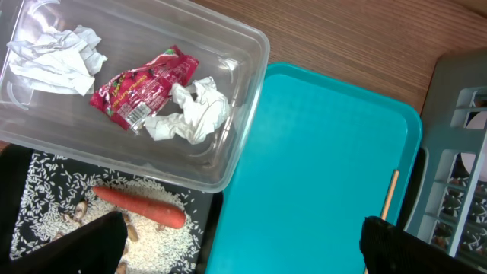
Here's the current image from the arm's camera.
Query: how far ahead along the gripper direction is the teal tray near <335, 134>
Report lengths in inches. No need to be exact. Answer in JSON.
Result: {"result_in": 11}
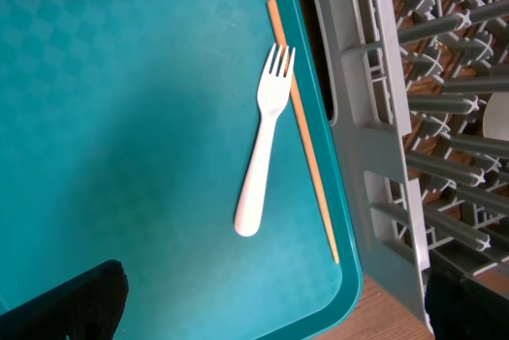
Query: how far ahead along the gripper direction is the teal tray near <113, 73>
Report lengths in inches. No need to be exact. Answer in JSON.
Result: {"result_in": 6}
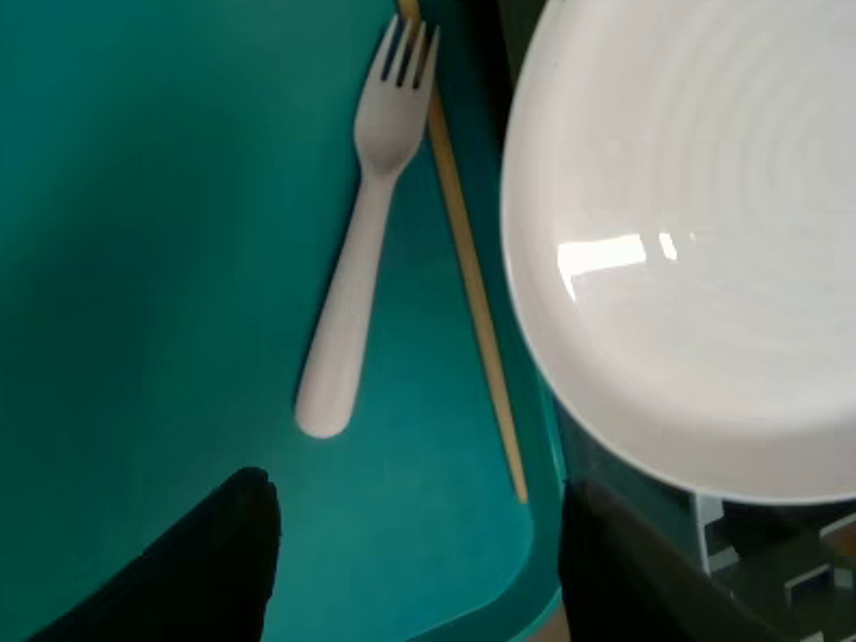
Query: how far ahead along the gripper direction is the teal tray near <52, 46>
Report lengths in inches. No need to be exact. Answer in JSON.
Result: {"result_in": 7}
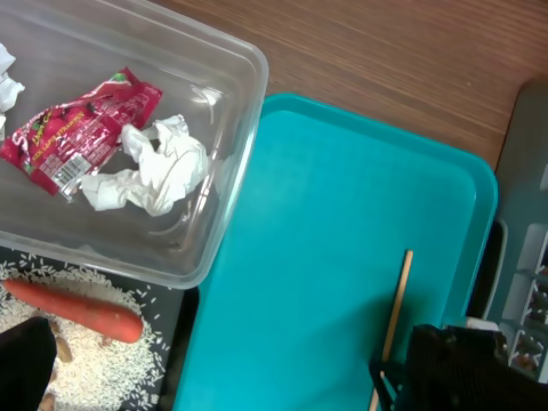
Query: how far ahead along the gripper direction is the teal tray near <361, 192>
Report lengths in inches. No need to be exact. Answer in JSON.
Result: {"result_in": 12}
